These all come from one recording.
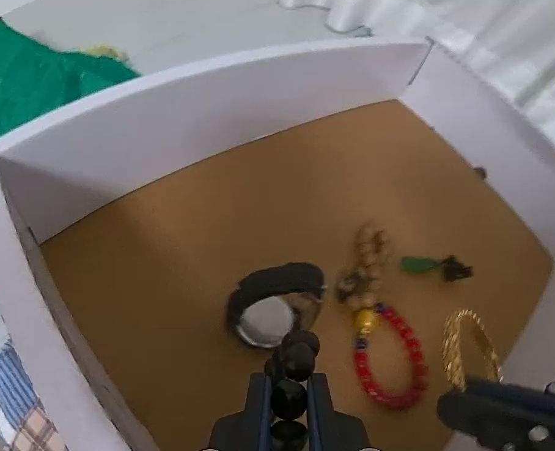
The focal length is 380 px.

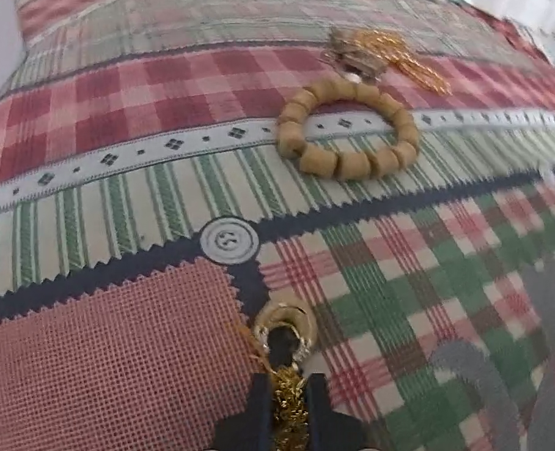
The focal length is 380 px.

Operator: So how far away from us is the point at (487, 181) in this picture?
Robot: 21.1 cm
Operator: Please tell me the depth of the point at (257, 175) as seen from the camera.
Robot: 17.8 cm
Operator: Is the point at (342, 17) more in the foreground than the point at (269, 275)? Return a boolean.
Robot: false
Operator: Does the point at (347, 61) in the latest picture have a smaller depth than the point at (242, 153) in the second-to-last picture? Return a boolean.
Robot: true
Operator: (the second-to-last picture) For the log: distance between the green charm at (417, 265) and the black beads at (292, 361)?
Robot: 21.4 cm
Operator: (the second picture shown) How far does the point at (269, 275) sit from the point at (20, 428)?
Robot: 11.2 cm
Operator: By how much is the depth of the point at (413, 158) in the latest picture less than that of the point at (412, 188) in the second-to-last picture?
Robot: 16.7 cm
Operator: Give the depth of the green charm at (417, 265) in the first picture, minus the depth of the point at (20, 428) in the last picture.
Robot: 20.6 cm
